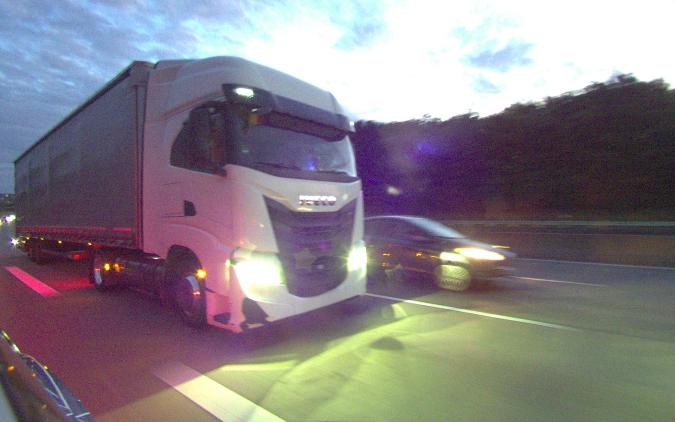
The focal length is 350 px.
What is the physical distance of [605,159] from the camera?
98.6ft

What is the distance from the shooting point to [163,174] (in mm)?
5424

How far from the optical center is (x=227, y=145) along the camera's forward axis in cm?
654

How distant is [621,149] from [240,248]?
36749 millimetres

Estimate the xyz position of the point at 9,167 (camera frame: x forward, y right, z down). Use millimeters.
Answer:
(15560, -14318, -1822)

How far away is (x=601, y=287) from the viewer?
22.4 ft

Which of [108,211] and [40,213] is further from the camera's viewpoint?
[40,213]

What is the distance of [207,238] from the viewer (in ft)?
18.9

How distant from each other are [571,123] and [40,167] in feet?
125

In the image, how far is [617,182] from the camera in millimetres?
30605

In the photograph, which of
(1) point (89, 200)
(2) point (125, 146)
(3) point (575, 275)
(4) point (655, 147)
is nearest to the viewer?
(2) point (125, 146)

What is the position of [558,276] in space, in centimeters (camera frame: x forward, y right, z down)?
(799, 516, 149)

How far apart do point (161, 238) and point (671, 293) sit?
8.73 m

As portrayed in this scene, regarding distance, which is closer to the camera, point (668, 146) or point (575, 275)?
point (575, 275)

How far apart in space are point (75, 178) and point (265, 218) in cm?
506

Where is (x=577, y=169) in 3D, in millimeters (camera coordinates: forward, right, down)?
(32666, 22793, -3618)

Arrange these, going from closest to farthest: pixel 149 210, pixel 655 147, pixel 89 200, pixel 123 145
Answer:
1. pixel 149 210
2. pixel 123 145
3. pixel 89 200
4. pixel 655 147

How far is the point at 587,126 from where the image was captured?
31.1 m

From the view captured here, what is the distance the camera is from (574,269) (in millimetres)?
8970

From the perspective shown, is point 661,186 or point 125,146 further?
point 661,186

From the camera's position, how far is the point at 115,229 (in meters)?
6.42

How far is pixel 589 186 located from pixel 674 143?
6.92m

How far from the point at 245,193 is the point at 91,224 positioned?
141 inches
